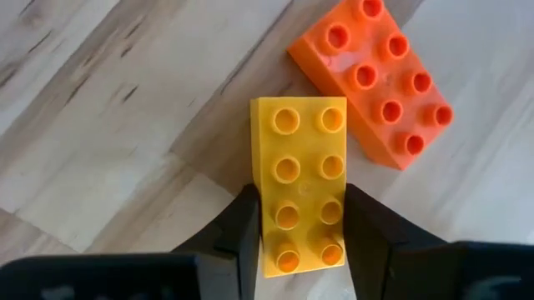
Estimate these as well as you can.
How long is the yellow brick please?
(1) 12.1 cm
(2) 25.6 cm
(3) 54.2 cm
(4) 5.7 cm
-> 4
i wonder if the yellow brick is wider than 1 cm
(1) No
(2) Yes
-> 2
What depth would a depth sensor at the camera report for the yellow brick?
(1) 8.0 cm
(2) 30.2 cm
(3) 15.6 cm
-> 1
